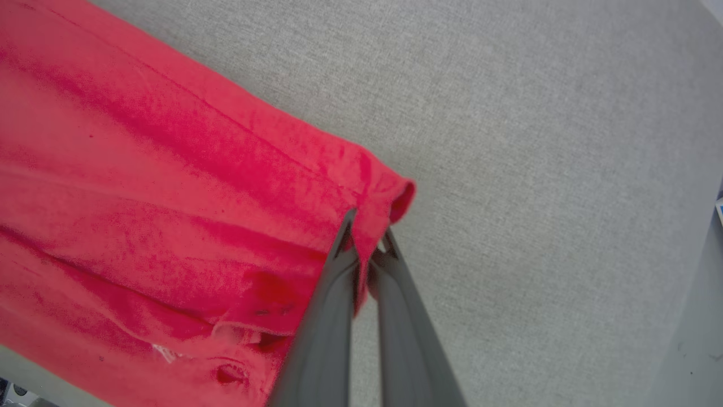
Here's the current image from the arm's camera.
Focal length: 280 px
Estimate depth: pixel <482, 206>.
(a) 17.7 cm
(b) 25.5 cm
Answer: (a)
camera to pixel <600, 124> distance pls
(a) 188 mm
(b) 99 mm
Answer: (a)
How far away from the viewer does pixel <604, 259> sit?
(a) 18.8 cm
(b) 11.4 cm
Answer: (a)
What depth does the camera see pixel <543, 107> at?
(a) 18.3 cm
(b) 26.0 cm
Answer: (a)
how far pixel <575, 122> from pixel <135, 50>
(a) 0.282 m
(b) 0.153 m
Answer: (a)
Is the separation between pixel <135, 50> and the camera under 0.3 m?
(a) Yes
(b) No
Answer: (a)
